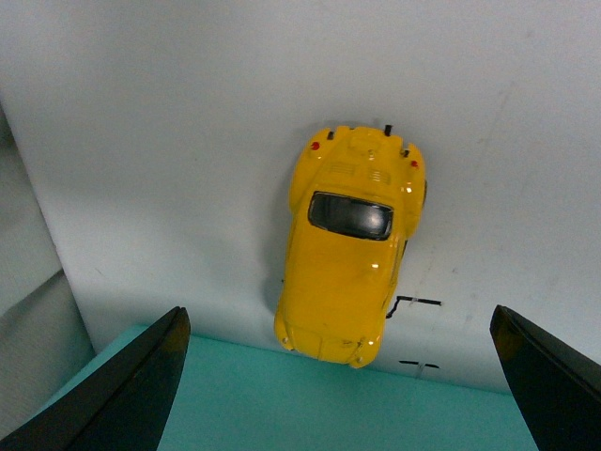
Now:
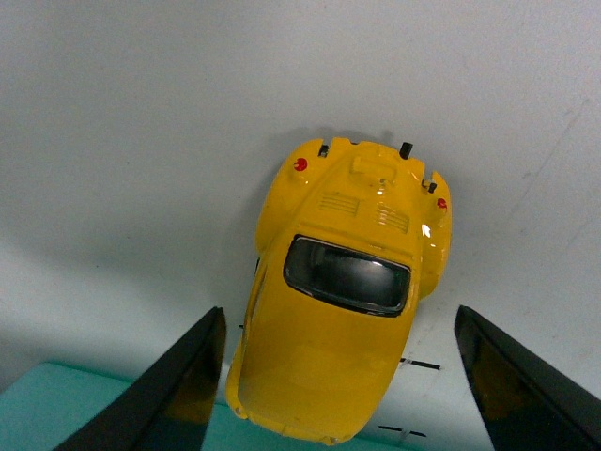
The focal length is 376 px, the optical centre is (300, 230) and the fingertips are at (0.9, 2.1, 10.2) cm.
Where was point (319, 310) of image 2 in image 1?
[333, 239]
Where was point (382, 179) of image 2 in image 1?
[370, 150]
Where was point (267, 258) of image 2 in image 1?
[296, 213]
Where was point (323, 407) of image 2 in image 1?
[340, 311]
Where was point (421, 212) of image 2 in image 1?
[399, 170]
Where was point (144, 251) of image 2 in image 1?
[208, 225]
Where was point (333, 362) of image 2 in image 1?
[344, 275]
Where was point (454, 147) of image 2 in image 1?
[425, 125]
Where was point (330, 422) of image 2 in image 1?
[348, 324]
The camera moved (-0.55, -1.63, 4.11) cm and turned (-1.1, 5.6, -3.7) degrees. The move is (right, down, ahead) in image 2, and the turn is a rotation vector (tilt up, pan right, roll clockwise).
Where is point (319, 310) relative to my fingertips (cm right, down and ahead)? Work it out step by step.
Match in image 1: (333, 239)
Lens distortion: small
Corrected for the turn = (333, 239) rotated by (1.1, -5.6, 3.7) degrees = (296, 233)
Parallax in y = 233 - 310 = -77 px
Pixels from centre = 233 - 230 = 3 px
Depth = (focal length * move down - pixels from centre * move ahead) / parallax = (376 * (-1.63) - 3 * 4.11) / (-77) = (-612.88 - 12.33) / (-77) = -625.21 / (-77) = 8.1 cm
Right of the camera = (x - centre x) * depth / focal length = (319 - 300) * 8.1 / 376 = 0.4 cm
Down from the camera = (y - centre y) * depth / focal length = (310 - 230) * 8.1 / 376 = 1.7 cm
From the fingertips = (right, down, depth) - fingertips = (0.4, 1.7, 8.1) - (0.9, 2.1, 10.2) = (-0.5, -0.4, -2.1) cm
Would the fingertips close on that exact spot? maybe
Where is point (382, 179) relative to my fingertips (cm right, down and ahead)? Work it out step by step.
Match in image 1: (370, 150)
Lens distortion: small
Corrected for the turn = (370, 150) rotated by (1.1, -5.6, 3.7) degrees = (338, 147)
Parallax in x = 338 - 382 = -44 px
Pixels from centre = 338 - 300 = 38 px
Depth = (focal length * move right - pixels from centre * move ahead) / parallax = (376 * (-0.55) - 38 * 4.11) / (-44) = (-206.8 - 156.18) / (-44) = -362.98 / (-44) = 8.2 cm
Right of the camera = (x - centre x) * depth / focal length = (382 - 300) * 8.2 / 376 = 1.8 cm
Down from the camera = (y - centre y) * depth / focal length = (179 - 230) * 8.2 / 376 = -1.1 cm
From the fingertips = (right, down, depth) - fingertips = (1.8, -1.1, 8.2) - (0.9, 2.1, 10.2) = (0.9, -3.2, -2.0) cm
Would the fingertips close on that exact spot? no
